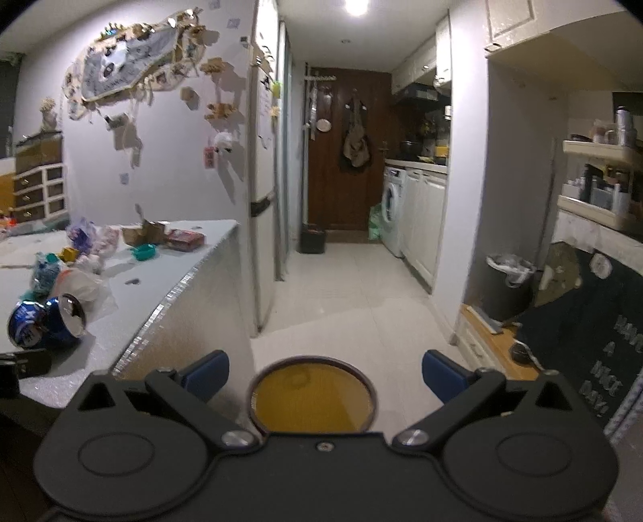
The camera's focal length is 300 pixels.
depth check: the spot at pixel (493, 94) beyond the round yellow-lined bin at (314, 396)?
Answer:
Yep
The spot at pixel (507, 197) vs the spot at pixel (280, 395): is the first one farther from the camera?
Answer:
Yep
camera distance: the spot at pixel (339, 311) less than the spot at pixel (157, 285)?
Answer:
Nope
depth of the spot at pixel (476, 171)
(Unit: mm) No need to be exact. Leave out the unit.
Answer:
1225
